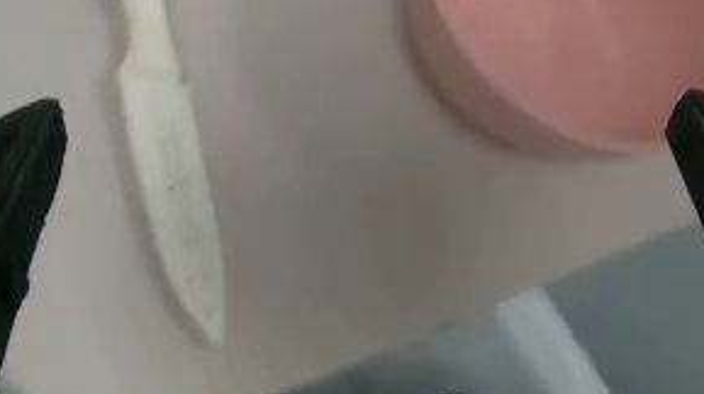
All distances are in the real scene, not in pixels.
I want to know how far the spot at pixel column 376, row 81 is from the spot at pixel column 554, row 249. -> about 10.7cm
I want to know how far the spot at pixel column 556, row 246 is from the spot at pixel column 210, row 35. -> about 17.5cm
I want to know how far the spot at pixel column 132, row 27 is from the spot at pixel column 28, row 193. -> about 21.9cm
